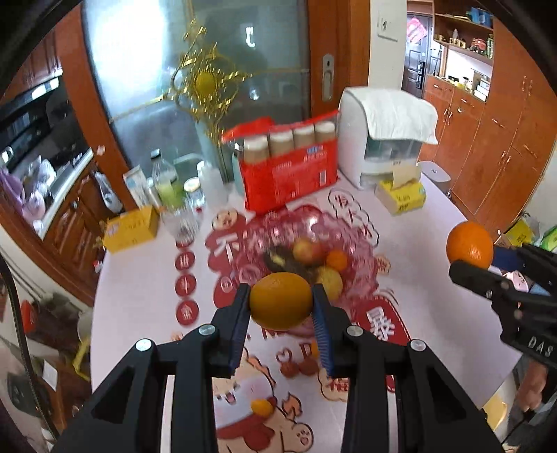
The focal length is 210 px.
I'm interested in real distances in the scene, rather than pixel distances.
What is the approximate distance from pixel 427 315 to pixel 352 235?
252 millimetres

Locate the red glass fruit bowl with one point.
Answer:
[362, 244]

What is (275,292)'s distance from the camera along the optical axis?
4.13 inches

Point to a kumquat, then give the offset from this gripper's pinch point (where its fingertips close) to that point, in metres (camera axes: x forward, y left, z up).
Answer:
[261, 408], offset (0.134, 0.025, -0.244)

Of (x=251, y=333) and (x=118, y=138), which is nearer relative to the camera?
(x=251, y=333)

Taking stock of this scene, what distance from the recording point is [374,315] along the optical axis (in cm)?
37.7

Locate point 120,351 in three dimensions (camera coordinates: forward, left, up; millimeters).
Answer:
(337, 357, -263)

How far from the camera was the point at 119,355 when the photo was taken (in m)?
0.330

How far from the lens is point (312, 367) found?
1.073ft

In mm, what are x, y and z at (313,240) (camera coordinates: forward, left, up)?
(476, -81, -10)

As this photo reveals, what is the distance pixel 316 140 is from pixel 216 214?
1.104 feet

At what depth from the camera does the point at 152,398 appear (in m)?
0.046

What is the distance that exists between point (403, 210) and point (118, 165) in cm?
86.2

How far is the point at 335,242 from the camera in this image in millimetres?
455

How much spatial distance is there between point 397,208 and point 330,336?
540mm

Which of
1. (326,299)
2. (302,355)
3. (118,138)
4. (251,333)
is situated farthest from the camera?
(118,138)

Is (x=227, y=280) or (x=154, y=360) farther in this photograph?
(x=227, y=280)

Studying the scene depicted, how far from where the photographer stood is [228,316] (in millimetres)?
88

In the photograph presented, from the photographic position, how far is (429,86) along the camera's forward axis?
130.1 cm

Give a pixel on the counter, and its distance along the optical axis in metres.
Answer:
[146, 278], 0.460 metres
